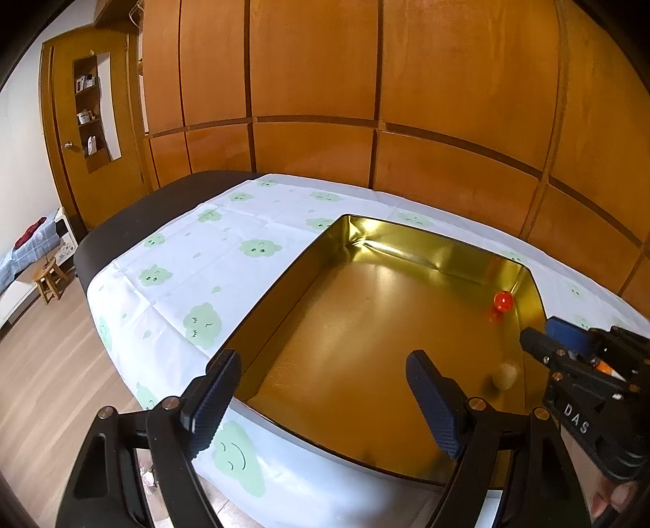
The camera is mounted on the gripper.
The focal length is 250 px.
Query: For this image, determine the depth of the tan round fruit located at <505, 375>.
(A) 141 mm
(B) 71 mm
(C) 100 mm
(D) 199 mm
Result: (D)
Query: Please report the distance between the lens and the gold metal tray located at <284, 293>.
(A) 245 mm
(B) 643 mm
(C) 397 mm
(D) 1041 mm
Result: (A)
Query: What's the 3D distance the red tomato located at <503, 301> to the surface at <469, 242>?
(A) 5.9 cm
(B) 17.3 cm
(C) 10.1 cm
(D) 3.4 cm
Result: (B)
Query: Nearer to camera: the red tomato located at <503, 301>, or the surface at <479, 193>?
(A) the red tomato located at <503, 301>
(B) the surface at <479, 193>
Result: (A)
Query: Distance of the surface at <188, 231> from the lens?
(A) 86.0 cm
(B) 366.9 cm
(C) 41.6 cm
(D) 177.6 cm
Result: (C)
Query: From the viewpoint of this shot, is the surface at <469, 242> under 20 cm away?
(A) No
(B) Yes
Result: (A)
